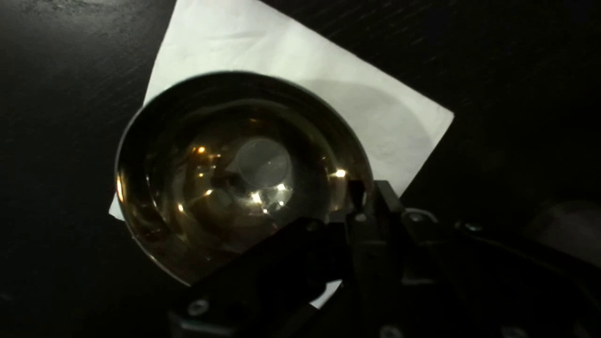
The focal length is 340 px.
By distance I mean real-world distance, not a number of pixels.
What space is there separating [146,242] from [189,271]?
0.025 m

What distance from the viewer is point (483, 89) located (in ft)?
0.640

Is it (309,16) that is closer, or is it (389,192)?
(389,192)

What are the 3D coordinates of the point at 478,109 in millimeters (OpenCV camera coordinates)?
(101, -36, 199)

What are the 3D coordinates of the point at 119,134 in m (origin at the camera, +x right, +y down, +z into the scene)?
(-0.116, -0.023, 0.218)

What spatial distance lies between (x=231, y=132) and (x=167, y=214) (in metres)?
0.053

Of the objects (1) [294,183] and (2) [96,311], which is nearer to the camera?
(1) [294,183]

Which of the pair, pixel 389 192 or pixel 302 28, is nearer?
pixel 389 192

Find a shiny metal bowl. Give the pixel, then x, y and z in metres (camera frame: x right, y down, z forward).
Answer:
[221, 188], at (-0.045, 0.010, 0.192)

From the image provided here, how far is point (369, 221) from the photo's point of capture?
12.8 cm

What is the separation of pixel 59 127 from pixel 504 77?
0.885 ft

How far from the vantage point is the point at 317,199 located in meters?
0.190

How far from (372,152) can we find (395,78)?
4.5cm

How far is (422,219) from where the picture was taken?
0.426 ft

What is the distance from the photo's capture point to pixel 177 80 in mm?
203

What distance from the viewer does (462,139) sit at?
0.206m

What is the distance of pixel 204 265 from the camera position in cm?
17.5

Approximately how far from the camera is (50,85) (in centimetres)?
20.9

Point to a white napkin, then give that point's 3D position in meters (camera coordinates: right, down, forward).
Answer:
[389,122], at (0.051, -0.028, 0.203)
